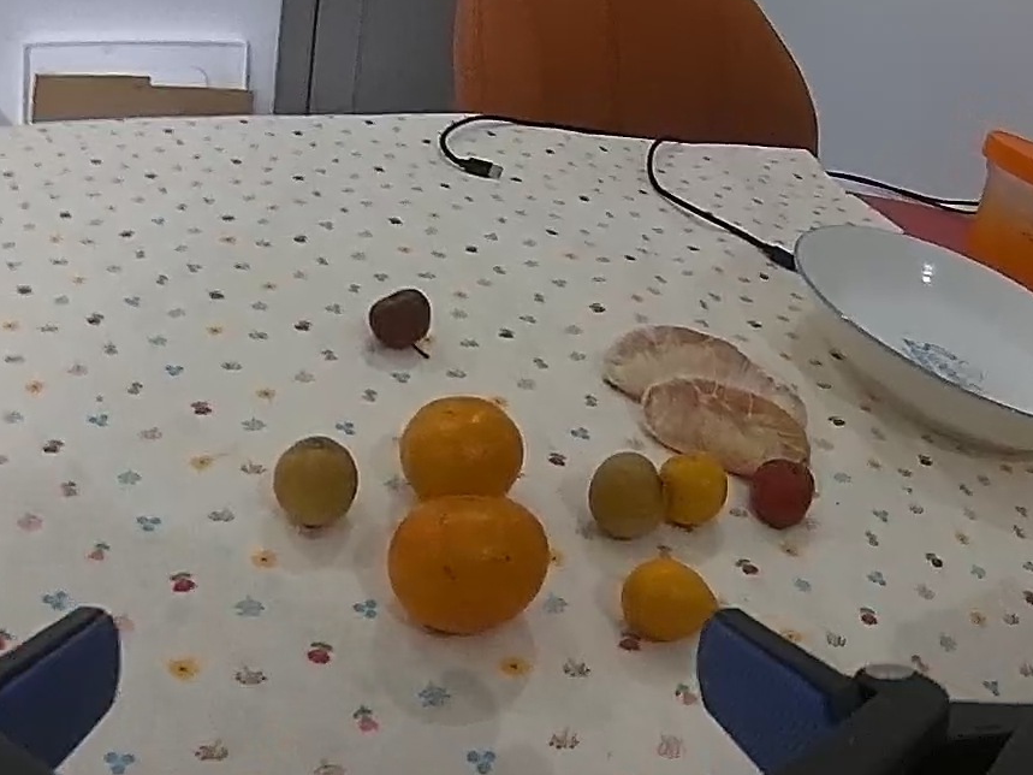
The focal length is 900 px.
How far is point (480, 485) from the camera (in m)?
0.27
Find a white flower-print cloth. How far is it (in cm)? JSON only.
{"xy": [43, 390], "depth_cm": 31.2}
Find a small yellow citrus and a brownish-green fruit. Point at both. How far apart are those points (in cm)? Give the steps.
Small yellow citrus: pixel (664, 597), depth ≈ 23.9 cm
Brownish-green fruit: pixel (316, 477), depth ≈ 26.2 cm
Gap across the image ≈ 10.3 cm
Depth gap = 26.2 - 23.9 = 2.3 cm
Total distance = √(gap across the image² + depth gap²) = √(10.3² + 2.3²) = 10.6 cm
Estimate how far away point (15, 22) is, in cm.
152.9
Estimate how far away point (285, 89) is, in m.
1.72
